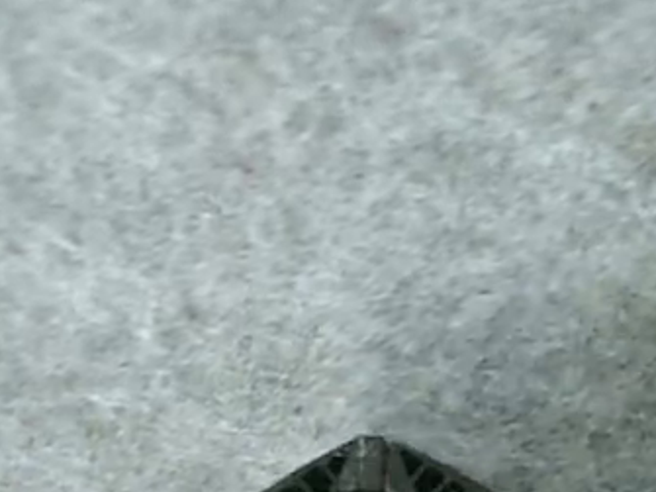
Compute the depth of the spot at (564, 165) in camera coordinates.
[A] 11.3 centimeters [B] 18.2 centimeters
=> A
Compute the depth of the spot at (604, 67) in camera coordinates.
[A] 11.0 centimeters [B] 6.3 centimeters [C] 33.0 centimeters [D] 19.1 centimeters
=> A
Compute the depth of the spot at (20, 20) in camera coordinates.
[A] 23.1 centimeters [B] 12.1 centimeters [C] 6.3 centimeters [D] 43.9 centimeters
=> B
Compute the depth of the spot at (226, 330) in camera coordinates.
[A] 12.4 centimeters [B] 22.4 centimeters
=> A
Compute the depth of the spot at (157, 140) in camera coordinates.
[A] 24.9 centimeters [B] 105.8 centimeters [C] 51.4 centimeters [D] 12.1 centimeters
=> D
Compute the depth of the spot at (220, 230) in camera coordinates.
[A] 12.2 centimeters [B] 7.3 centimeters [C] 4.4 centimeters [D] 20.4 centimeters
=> A
